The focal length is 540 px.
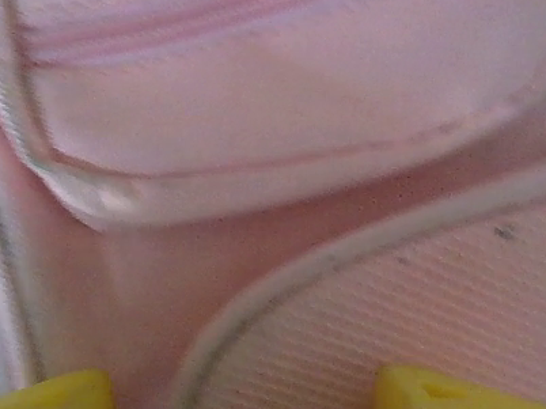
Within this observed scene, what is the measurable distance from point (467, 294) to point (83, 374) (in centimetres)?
6.8

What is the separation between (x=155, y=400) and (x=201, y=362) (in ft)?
0.04

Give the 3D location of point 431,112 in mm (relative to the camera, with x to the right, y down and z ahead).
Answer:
(28, -17, 98)

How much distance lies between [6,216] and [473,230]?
0.08 meters

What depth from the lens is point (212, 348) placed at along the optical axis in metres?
0.10

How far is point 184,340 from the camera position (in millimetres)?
100

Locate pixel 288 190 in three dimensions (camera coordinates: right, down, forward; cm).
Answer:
(0.3, -0.2, 9.7)

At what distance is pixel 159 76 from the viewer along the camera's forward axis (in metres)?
0.10

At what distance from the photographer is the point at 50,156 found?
9.4 centimetres

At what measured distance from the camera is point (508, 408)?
0.07 metres

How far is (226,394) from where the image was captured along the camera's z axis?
0.10 meters

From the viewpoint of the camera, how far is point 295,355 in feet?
0.32

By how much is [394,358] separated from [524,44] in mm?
61

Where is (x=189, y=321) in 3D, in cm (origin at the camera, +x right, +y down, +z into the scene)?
(-1.6, 2.2, 10.0)

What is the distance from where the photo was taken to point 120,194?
0.09m

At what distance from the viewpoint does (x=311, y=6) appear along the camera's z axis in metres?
0.10

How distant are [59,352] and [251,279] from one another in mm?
38
